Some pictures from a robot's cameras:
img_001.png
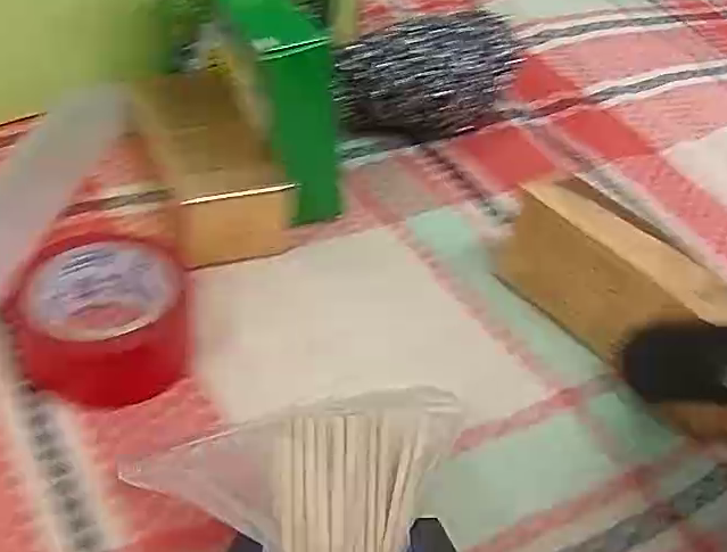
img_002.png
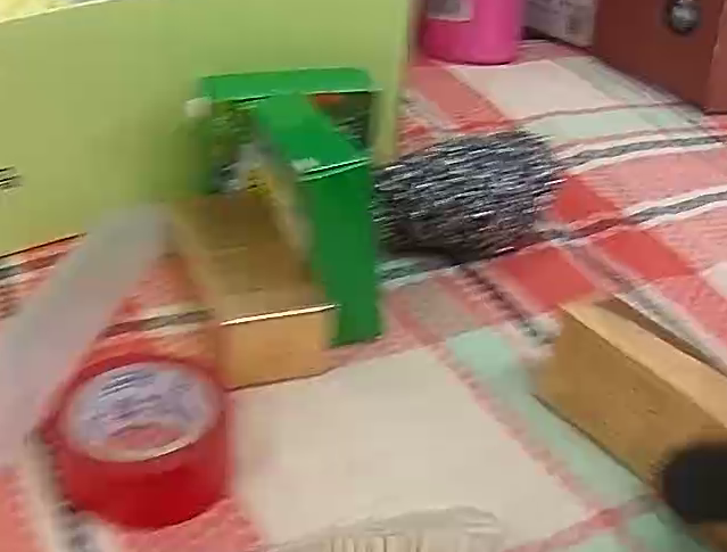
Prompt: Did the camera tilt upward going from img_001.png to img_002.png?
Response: yes

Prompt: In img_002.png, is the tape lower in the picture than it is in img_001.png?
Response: yes

